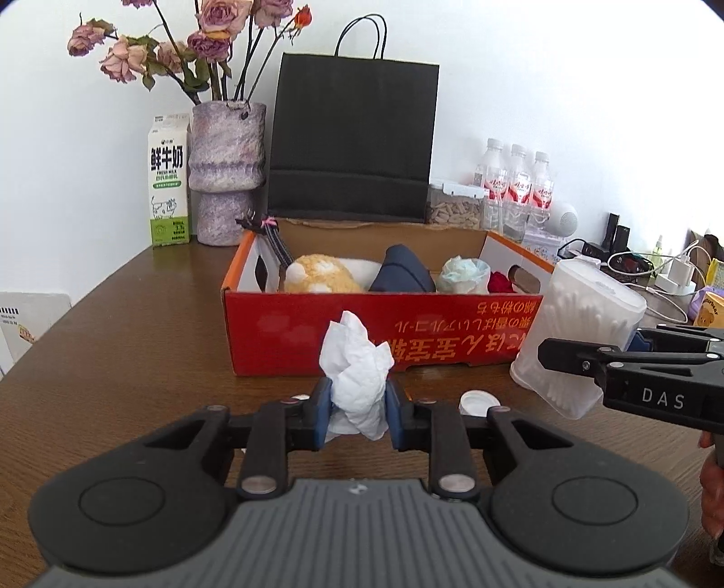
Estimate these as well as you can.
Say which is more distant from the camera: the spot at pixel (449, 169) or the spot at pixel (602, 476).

the spot at pixel (449, 169)

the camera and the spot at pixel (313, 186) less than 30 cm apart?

no

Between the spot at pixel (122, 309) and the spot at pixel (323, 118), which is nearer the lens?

the spot at pixel (122, 309)

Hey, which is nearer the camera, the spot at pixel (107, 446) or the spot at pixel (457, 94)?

the spot at pixel (107, 446)

